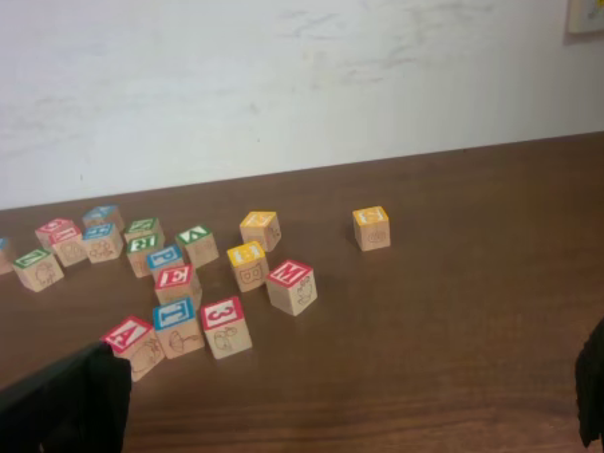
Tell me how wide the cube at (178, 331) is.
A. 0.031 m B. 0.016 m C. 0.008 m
A. 0.031 m
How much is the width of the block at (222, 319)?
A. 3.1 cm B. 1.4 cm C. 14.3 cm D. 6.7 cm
A. 3.1 cm
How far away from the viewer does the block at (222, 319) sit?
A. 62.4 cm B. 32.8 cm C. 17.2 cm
B. 32.8 cm
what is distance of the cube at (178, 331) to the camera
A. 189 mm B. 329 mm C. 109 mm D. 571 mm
B. 329 mm
